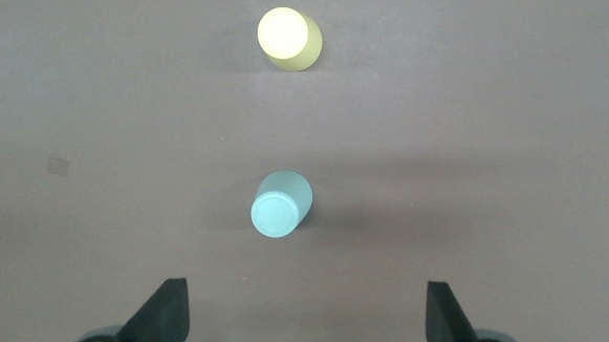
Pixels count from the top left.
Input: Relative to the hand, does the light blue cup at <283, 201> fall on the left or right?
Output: Left
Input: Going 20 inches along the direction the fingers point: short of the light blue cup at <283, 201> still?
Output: No
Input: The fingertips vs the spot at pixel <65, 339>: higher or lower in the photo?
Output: Higher
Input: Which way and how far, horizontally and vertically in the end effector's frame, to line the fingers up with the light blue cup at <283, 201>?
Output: 1.9 inches left, then 1.7 inches down
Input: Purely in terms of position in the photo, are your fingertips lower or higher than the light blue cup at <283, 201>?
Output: Lower
